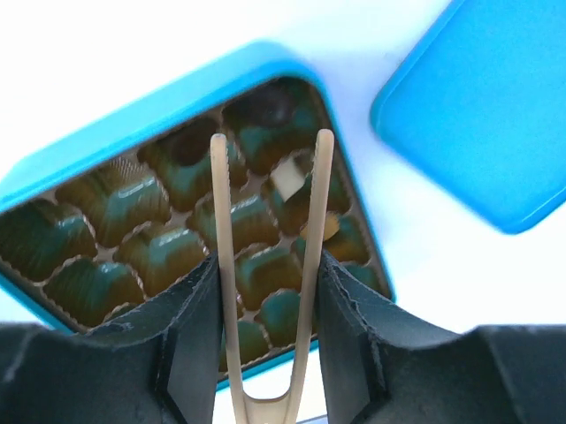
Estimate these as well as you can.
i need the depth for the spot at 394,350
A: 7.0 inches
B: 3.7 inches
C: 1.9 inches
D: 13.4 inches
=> C
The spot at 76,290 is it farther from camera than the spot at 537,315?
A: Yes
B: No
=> B
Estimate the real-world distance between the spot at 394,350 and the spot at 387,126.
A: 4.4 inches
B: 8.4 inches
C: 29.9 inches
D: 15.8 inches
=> B
